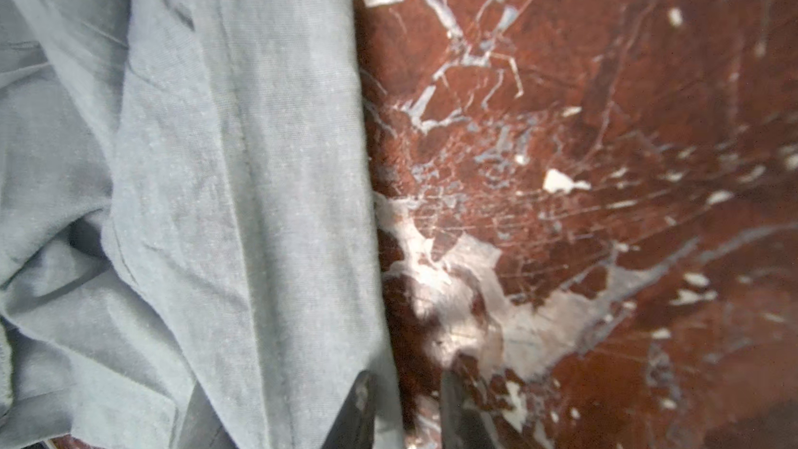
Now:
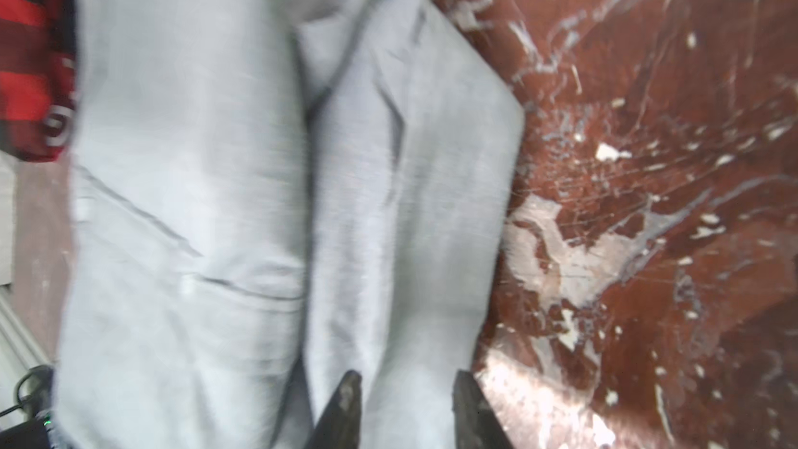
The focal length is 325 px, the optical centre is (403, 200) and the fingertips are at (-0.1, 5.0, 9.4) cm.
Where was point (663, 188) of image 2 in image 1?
[633, 234]
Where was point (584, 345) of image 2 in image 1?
[534, 426]
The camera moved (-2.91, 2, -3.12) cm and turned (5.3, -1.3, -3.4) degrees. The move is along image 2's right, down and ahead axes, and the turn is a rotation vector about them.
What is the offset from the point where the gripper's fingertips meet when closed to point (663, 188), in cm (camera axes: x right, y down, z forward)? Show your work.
In image 1: (633, 234)
Lens distortion: small
With the camera's turn undone = (633, 234) rotated by (-5.3, 1.3, 3.4) degrees = (645, 280)
Disparity in y = 280 - 188 = 92 px
Pixels from centre = 280 - 200 = 80 px
Depth = (focal length × move down - pixels from centre × move ahead) / disparity = (325 × 2 - 80 × (-3.12)) / 92 = (650 - (-249.6)) / 92 = 899.6 / 92 = 9.8 cm
Right of the camera = (x - centre x) × depth / focal length = (663 - 403) × 9.8 / 325 = 7.8 cm
Down from the camera = (y - centre y) × depth / focal length = (188 - 200) × 9.8 / 325 = -0.4 cm
Offset = (right, down, depth) - fingertips = (7.8, -0.4, 9.8) - (-0.1, 5.0, 9.4) = (7.9, -5.4, 0.4) cm
Would the fingertips close on that exact spot? no
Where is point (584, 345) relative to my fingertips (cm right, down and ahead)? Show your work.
In image 1: (534, 426)
Lens distortion: small
With the camera's turn undone = (534, 426) rotated by (-5.3, 1.3, 3.4) degrees = (537, 485)
Disparity in y = 485 - 345 = 140 px
Pixels from centre = 485 - 200 = 285 px
Depth = (focal length × move down - pixels from centre × move ahead) / disparity = (325 × 2 - 285 × (-3.12)) / 140 = (650 - (-889.2)) / 140 = 1539.2 / 140 = 11.0 cm
Right of the camera ≈ 6.2 cm
Down from the camera ≈ 4.6 cm
Offset = (right, down, depth) - fingertips = (6.2, 4.6, 11.0) - (-0.1, 5.0, 9.4) = (6.3, -0.4, 1.6) cm
Would the fingertips close on that exact spot? no
